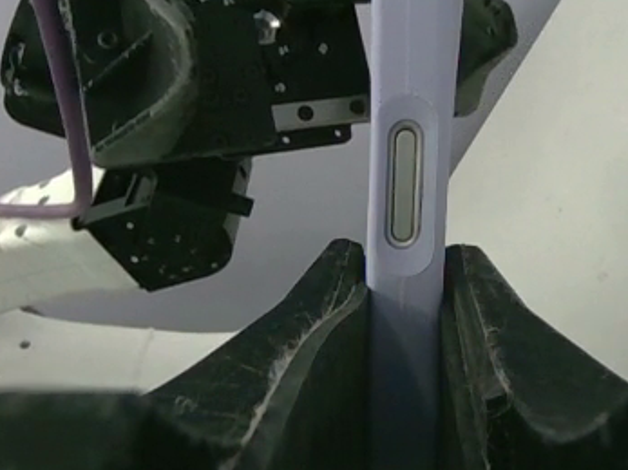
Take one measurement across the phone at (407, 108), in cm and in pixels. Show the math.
Actual size ≈ 1.2 cm
Opposite edges: (371, 106), (450, 111)
Size in pixels = √((450 − 371)² + (111 − 106)²) = 79 px
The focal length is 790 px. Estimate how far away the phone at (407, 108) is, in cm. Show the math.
Depth = focal length × actual size / size in pixels = 790 × 1.2 / 79 = 12.0 cm
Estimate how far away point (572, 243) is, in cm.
56.8
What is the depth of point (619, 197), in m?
0.542
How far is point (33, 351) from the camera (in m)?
0.494
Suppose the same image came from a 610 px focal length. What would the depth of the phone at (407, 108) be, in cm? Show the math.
Depth = focal length × actual size / size in pixels = 610 × 1.2 / 79 = 9.3 cm
